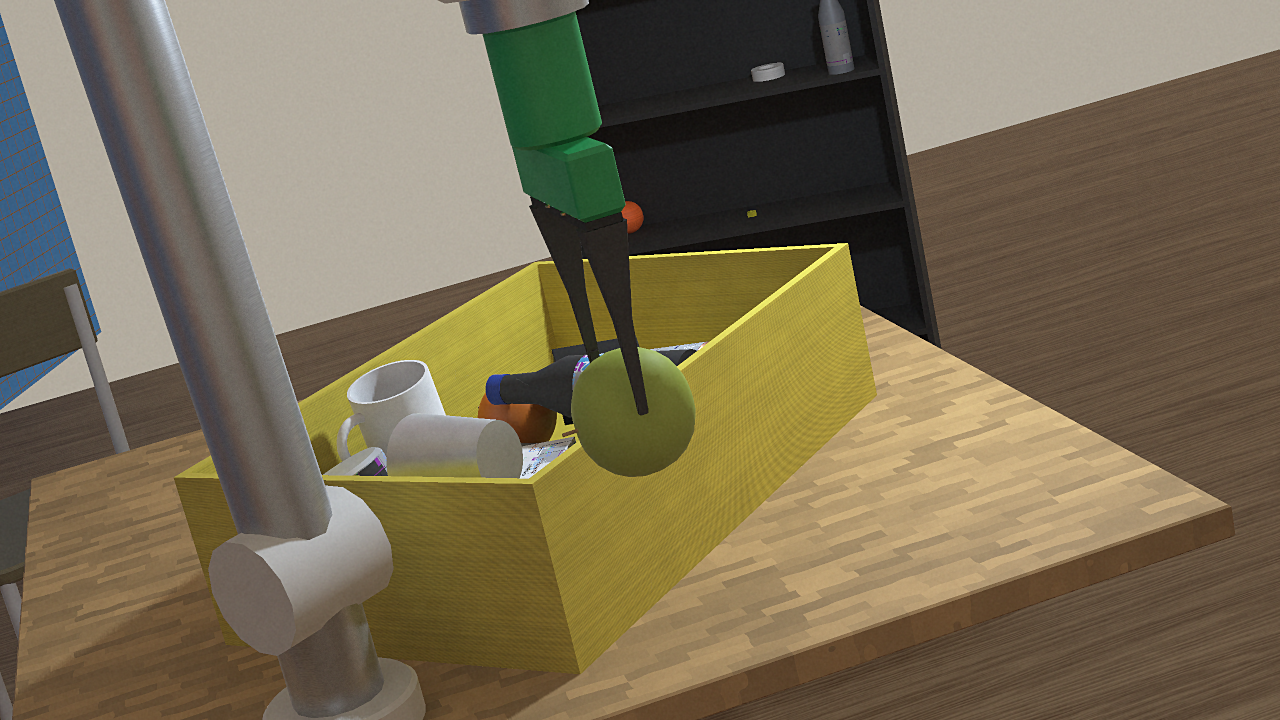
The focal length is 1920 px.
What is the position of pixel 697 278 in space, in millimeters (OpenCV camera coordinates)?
(62, -88, 2079)

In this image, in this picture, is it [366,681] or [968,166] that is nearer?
[366,681]

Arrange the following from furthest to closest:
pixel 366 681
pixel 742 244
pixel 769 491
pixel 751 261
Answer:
1. pixel 742 244
2. pixel 751 261
3. pixel 769 491
4. pixel 366 681

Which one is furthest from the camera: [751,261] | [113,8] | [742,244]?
[742,244]

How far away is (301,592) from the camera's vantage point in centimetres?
144.7

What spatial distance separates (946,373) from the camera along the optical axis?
2.048 metres

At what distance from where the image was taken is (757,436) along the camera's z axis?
1812 millimetres

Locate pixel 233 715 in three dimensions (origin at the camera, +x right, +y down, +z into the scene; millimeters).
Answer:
(-346, 302, 1628)

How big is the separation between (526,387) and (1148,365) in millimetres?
2832

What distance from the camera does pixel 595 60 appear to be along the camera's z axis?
11.550 feet

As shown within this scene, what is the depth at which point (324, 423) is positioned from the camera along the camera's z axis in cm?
188.0

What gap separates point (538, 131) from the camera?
1.136 m

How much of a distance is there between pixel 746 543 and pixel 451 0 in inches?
30.05

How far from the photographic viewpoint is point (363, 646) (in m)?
1.512

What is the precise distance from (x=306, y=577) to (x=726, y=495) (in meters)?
0.456

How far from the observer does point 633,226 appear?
3543 millimetres

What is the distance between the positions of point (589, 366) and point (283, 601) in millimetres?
378

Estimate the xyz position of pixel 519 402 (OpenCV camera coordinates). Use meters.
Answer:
(-0.118, 0.042, 1.871)

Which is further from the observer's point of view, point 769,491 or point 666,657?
point 769,491

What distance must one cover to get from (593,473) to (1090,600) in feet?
6.539

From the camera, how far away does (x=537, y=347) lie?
2.181 meters

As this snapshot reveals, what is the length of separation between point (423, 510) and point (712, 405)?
0.306m

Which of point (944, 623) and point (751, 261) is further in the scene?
point (751, 261)
